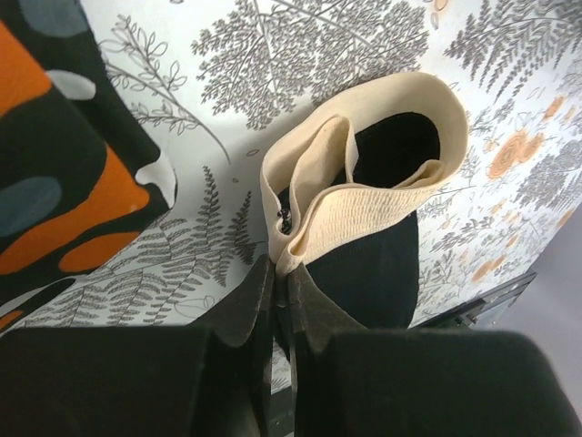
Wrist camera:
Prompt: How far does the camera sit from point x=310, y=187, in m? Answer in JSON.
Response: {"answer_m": 0.15}

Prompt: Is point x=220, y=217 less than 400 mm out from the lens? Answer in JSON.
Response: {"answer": true}

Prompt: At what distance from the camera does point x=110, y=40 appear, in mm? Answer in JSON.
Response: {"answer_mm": 105}

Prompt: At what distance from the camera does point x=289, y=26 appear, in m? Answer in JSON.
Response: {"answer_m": 0.13}

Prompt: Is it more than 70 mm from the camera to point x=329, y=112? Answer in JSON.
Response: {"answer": true}

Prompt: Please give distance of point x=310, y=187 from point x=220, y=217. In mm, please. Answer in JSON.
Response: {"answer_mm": 47}

